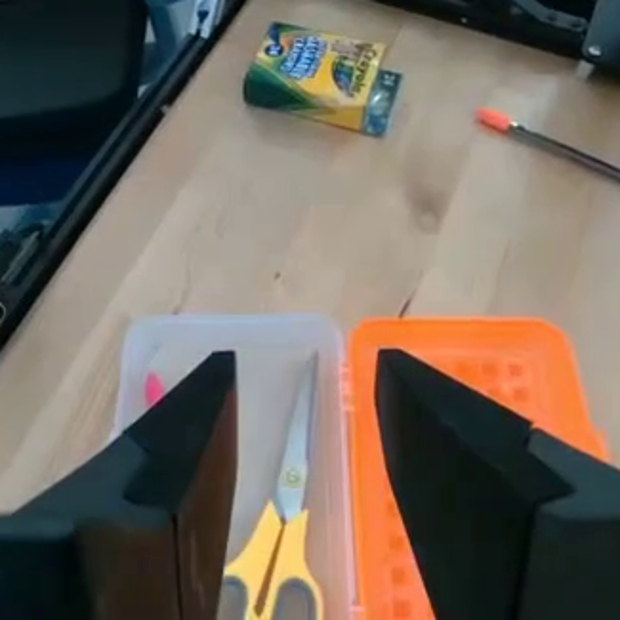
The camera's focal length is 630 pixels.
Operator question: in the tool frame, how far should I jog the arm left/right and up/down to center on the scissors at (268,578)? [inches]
The gripper should go 0.1 inches to the left and 8.5 inches down.
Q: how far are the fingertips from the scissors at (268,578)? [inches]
I estimate 10.6 inches.
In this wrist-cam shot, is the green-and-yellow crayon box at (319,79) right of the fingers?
yes
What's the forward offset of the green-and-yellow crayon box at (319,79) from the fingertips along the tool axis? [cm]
40.8 centimeters more.
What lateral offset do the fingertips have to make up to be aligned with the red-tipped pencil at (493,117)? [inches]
It's 7.1 inches to the right.
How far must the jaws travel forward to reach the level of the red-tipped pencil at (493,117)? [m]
0.412 meters in the pointing direction.
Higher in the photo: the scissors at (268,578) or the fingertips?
The fingertips are higher in the photo.
